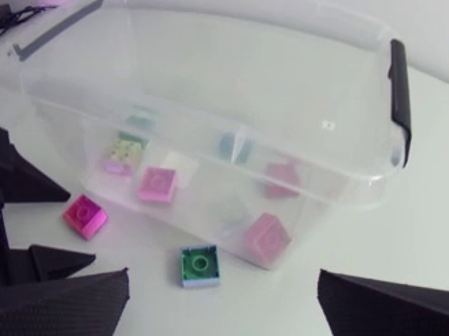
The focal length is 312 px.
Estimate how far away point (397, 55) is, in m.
0.17
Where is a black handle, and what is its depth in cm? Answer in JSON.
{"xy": [400, 99], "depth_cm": 14.0}
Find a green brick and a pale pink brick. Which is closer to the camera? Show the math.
Green brick: pixel (200, 265), depth ≈ 26.1 cm
Pale pink brick: pixel (266, 236), depth ≈ 22.6 cm
Compare the depths: 22.6 < 26.1
Answer: pale pink brick
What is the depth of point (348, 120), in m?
0.28
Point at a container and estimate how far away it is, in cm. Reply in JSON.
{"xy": [213, 51], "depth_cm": 28.4}
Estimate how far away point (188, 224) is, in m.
0.27
